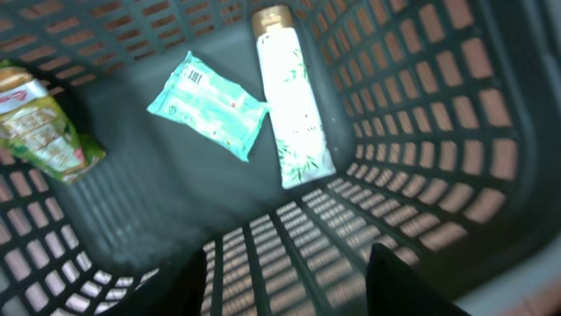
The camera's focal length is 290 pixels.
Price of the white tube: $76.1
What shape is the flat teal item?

Roughly rectangular

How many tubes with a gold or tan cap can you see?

One

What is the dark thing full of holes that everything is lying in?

It is a dark plastic basket with perforated sides.

What direction, left or right, puts the gripper in line with the green printed pouch at 44,124? Tell me briefly.

left

Checking: how far is the green printed pouch at 44,124 from my camera right now? Answer in cm. Tell me briefly.

Roughly 25.4 centimeters from the viewpoint.

Right or left: which way to slide the gripper toward the teal flat wipes packet at 206,105? Tell me briefly.

Looks like left.

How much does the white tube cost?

$76.1

lateral/vertical alignment correction for the gold cap at 273,18
Answer in cm. Answer in a sentence.

Go 1.0 centimeters left and 7.3 centimeters up.

